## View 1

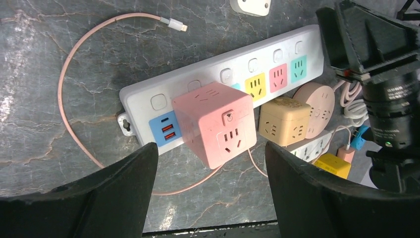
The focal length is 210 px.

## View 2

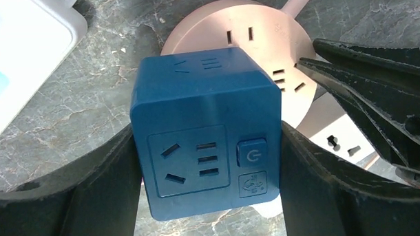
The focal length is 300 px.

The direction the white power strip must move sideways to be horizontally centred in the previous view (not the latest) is left.
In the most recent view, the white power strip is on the left.
